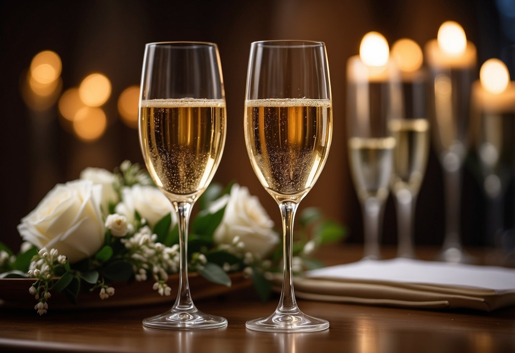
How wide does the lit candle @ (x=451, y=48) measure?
roughly 5.9 cm
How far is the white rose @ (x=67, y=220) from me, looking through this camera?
roughly 80.6 cm
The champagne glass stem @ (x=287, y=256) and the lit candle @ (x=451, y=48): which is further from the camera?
the lit candle
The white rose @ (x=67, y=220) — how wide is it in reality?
roughly 6.8 cm
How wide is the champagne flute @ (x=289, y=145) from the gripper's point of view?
roughly 6.1 cm
